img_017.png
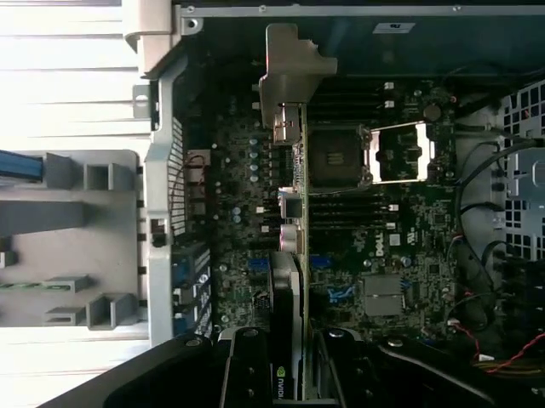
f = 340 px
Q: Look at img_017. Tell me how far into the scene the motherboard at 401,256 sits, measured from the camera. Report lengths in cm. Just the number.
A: 38.7
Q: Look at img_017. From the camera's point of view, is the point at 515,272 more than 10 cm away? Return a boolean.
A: True
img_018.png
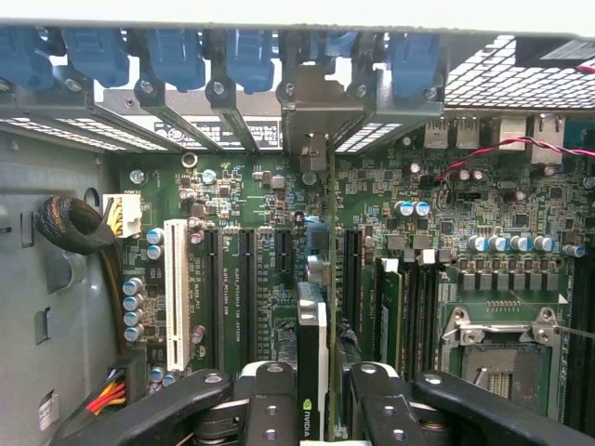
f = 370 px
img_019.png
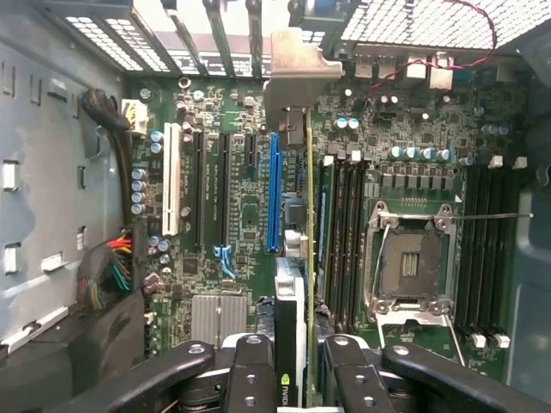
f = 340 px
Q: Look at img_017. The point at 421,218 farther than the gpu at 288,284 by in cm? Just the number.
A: 25.5
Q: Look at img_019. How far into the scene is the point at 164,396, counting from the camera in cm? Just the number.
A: 8.6
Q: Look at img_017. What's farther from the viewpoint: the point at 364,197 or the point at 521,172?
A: point at 364,197
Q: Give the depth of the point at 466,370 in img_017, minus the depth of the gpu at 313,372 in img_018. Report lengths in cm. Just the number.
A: -4.7
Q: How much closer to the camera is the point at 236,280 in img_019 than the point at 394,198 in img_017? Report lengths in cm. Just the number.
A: 10.5
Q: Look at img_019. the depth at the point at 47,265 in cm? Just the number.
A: 18.2
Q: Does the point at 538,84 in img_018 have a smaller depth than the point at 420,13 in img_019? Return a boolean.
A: True
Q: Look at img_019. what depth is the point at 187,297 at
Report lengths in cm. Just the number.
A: 28.0
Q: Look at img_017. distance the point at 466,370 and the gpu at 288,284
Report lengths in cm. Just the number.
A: 6.5
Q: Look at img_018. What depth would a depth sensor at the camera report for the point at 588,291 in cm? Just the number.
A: 22.4
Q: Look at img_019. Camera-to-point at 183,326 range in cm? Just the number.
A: 28.1
